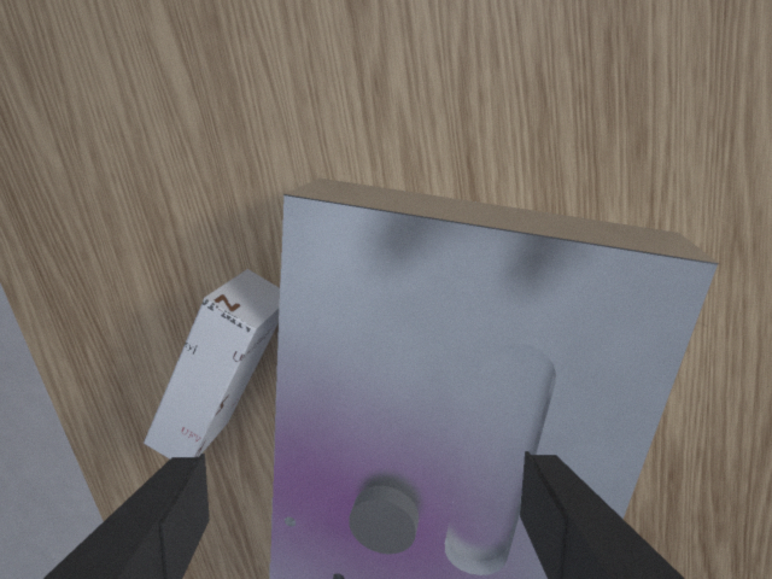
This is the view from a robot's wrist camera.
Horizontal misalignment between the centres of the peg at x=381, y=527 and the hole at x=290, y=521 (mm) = 49
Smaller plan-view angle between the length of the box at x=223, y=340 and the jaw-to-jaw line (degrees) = 62
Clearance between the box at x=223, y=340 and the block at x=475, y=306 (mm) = 10
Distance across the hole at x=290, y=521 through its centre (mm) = 6
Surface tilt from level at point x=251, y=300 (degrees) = 90
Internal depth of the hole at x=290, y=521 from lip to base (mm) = 3
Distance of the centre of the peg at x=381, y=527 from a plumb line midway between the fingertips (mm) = 91
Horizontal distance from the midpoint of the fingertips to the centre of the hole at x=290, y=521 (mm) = 121
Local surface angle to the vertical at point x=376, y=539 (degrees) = 90
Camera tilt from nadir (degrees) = 24
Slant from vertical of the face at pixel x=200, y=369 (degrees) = 90
